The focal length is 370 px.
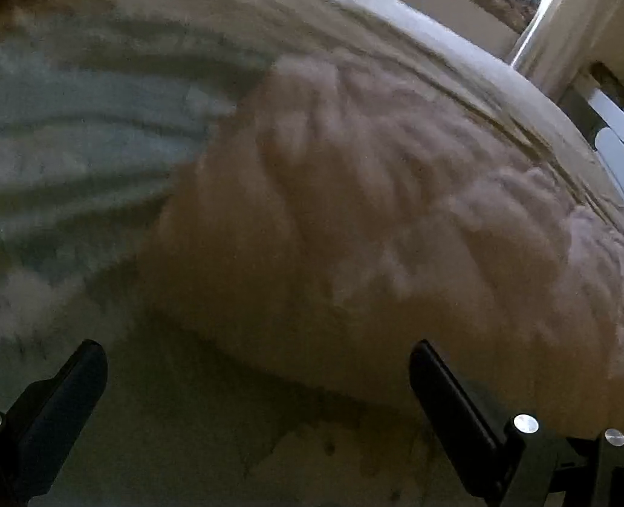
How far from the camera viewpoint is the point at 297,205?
14.6 centimetres

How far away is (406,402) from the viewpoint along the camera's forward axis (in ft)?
0.538

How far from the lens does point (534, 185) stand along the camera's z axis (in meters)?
0.236

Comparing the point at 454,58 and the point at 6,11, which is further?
the point at 454,58

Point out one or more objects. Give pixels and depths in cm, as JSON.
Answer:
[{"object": "pale green patterned cloth", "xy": [3, 161], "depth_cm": 18.5}, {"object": "pink quilted padded garment", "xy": [407, 231], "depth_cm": 15.6}]

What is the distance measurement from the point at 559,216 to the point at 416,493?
8.05 inches

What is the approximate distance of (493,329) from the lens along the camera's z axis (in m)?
0.150

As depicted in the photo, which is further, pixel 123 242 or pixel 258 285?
pixel 123 242

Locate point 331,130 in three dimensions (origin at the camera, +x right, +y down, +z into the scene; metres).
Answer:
(0.010, -0.058, 0.171)

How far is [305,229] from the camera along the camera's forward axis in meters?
0.144

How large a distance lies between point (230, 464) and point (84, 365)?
0.089 metres

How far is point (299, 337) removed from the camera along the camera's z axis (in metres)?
0.145

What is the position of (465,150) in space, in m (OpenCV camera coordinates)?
(0.101, -0.065, 0.220)

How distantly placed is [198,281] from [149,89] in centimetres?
24.7

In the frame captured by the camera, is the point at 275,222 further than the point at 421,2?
No

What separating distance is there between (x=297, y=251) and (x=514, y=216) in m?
0.131

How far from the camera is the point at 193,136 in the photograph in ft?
0.907

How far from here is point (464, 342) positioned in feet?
0.485
